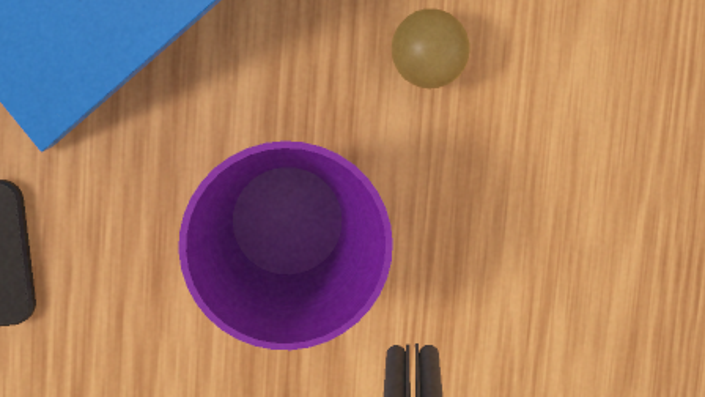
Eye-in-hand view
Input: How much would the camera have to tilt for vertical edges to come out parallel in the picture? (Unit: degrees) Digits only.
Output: 82
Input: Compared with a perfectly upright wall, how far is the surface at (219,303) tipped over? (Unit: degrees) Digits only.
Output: 10
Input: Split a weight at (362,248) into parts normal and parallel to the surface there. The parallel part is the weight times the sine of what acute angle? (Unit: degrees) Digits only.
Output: 81
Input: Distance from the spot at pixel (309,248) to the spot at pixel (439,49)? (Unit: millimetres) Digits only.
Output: 125
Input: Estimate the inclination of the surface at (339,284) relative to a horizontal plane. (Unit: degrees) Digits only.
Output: 81
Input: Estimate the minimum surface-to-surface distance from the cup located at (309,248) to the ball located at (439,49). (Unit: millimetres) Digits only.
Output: 59
